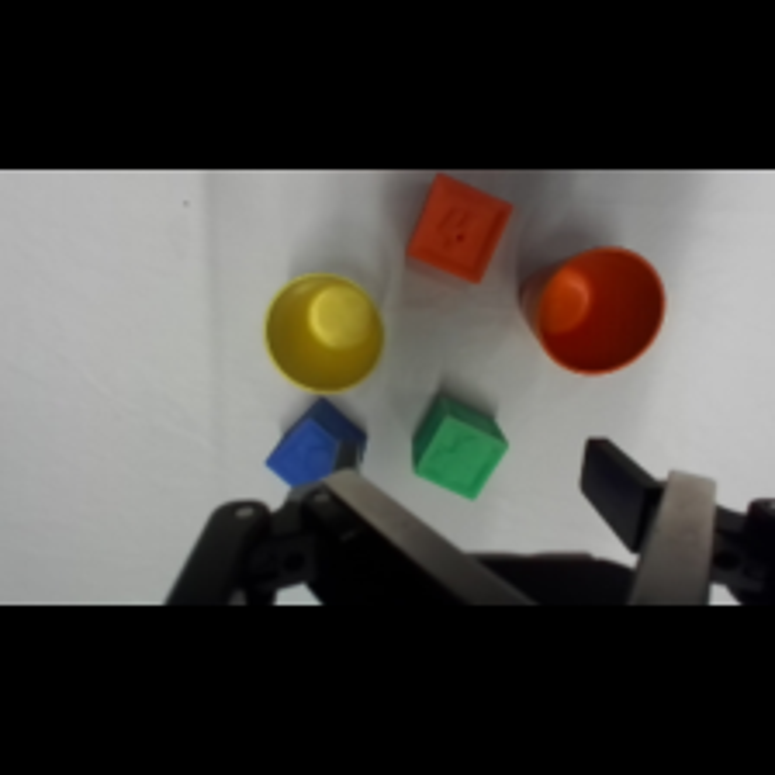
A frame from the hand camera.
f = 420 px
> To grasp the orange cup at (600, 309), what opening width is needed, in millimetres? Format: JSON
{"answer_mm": 99}
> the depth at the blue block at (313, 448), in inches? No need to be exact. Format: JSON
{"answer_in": 13}
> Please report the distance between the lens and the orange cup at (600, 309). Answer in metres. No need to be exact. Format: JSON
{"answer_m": 0.32}
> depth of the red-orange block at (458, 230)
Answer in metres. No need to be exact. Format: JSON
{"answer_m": 0.28}
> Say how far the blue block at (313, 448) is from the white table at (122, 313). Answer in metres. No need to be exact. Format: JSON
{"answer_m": 0.20}
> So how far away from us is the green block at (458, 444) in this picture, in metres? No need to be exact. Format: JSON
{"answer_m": 0.32}
